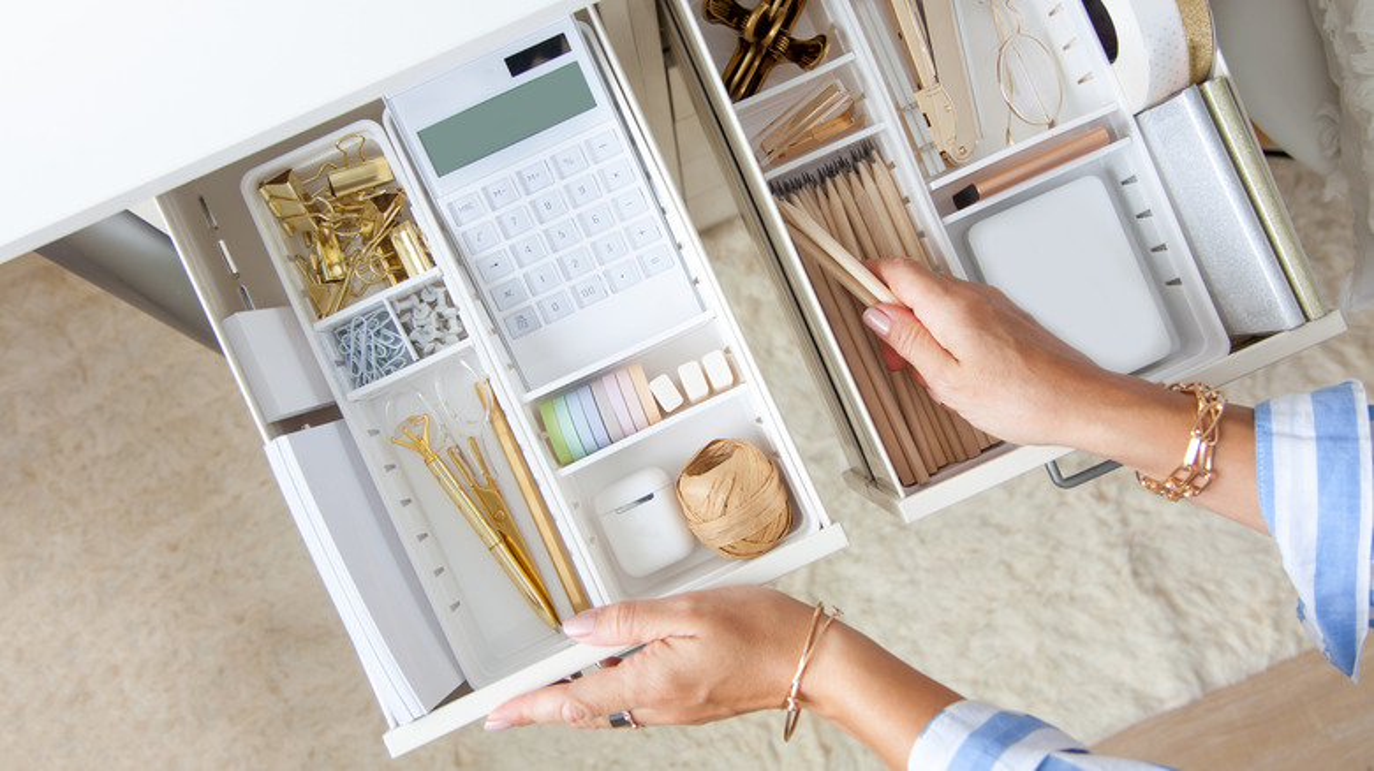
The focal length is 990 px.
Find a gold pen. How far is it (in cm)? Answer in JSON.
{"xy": [534, 499], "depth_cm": 54.2}
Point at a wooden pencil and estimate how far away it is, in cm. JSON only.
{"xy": [856, 361], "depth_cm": 54.2}
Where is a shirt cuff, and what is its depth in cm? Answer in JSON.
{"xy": [1322, 511], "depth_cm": 43.4}
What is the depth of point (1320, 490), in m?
0.435
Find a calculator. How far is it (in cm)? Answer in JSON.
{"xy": [548, 203], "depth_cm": 52.7}
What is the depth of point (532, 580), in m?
0.547
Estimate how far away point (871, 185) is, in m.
0.554
